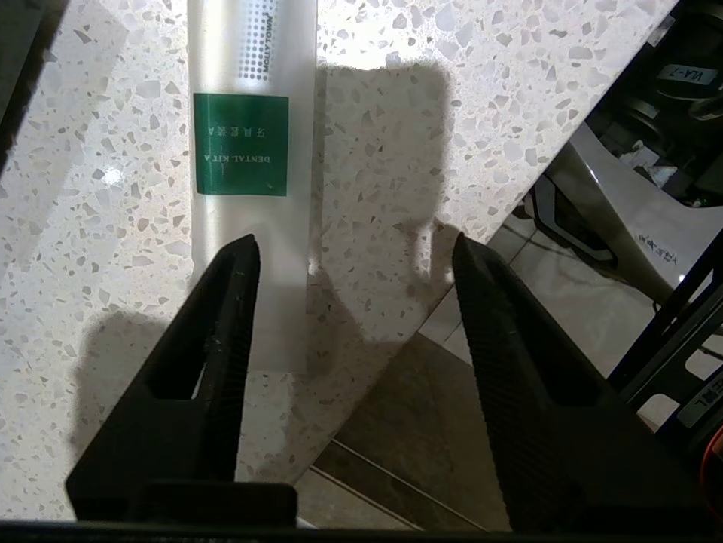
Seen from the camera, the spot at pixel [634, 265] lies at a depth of 85.9 centimetres.
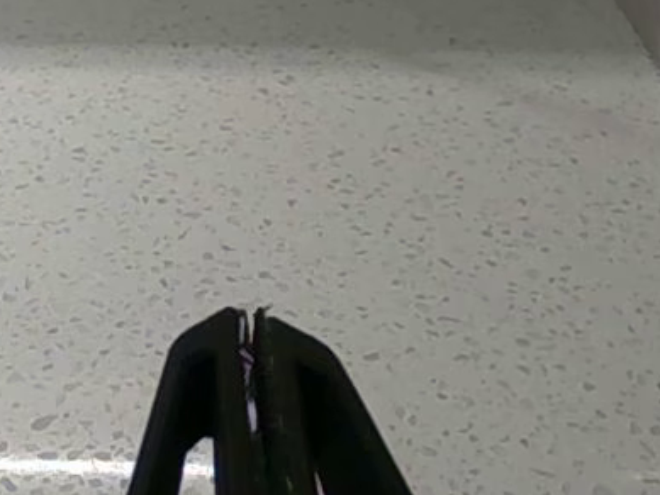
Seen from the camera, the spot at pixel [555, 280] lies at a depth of 30.4 centimetres.
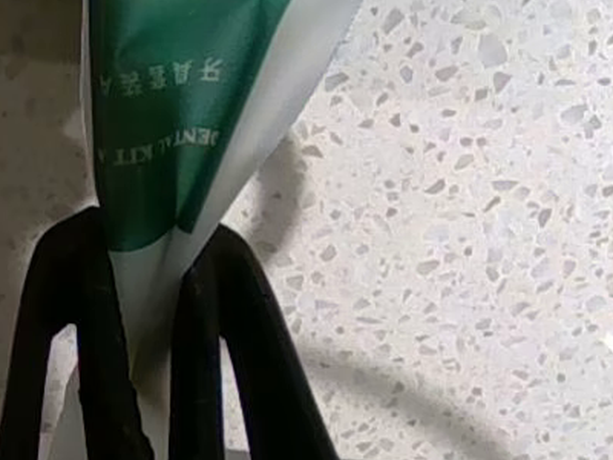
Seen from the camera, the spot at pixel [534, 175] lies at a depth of 24.0 centimetres.
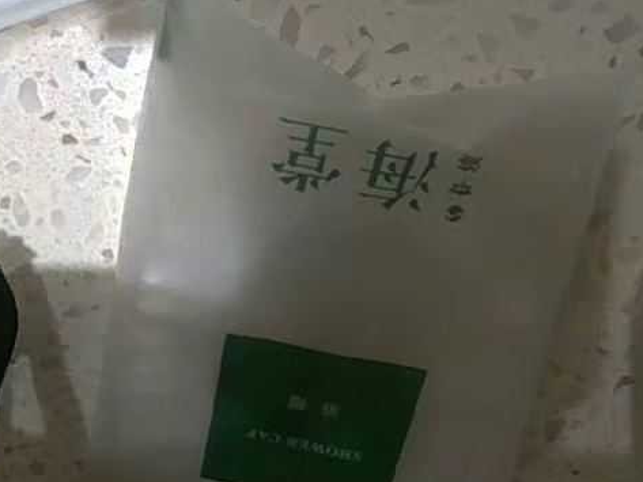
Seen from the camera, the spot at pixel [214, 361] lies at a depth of 13.1 centimetres.
